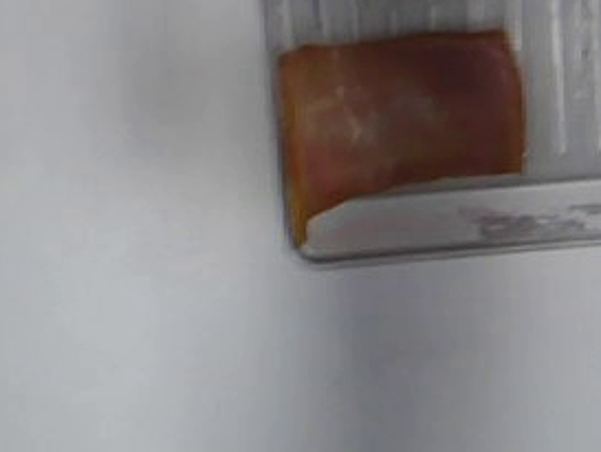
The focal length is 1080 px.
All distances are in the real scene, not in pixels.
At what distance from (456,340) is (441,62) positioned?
0.08 meters

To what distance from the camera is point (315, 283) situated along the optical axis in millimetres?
320

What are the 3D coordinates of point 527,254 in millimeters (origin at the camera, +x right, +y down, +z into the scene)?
(67, 8, 321)

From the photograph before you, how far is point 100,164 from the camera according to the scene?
1.020 ft

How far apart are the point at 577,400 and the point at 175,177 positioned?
0.456ft

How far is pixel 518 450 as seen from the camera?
0.33 meters

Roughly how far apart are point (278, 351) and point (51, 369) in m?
0.07

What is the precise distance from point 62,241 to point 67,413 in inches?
2.02

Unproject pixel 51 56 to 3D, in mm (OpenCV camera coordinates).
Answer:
(-69, -47, 305)

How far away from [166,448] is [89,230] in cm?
6.9

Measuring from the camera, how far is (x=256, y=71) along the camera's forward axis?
1.010 feet

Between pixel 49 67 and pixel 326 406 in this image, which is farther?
pixel 326 406

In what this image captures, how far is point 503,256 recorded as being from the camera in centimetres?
32.1

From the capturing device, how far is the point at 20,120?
1.010 feet

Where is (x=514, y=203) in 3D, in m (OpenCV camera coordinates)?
(0.063, -0.006, 0.317)

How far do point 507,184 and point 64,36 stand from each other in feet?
0.44

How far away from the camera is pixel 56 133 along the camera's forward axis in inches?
12.16

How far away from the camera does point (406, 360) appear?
1.068 ft

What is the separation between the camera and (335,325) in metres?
0.32
